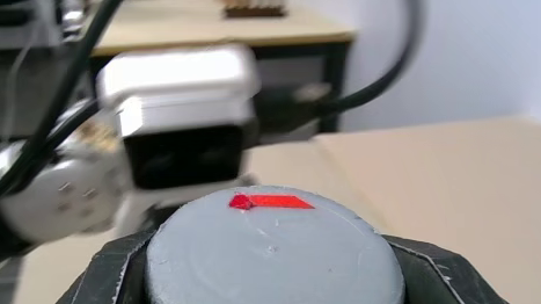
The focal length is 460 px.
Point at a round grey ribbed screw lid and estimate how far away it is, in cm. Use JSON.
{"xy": [276, 289], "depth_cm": 7.9}
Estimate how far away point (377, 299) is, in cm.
7.7
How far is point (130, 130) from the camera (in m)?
0.145
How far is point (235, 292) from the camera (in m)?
0.078
